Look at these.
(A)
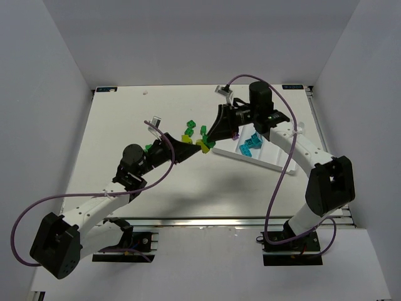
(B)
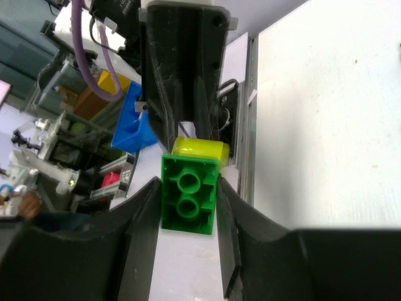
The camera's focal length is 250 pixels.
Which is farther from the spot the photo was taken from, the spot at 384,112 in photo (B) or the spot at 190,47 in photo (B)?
the spot at 384,112 in photo (B)
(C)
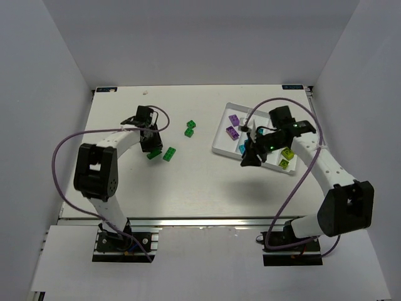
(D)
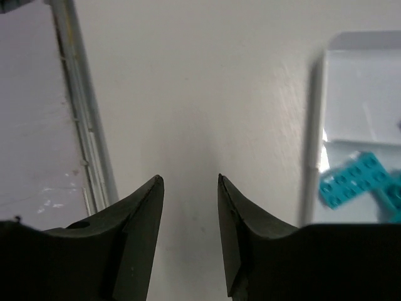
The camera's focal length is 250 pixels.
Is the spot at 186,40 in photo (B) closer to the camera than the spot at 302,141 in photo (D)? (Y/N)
Y
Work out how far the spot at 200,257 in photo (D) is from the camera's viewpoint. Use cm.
30.8 cm
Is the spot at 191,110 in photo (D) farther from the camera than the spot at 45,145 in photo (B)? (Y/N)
N
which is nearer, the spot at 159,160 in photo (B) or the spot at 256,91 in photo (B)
the spot at 256,91 in photo (B)
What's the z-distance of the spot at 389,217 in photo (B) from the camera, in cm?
30.5 cm
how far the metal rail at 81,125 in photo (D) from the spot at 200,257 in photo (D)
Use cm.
24.5 cm
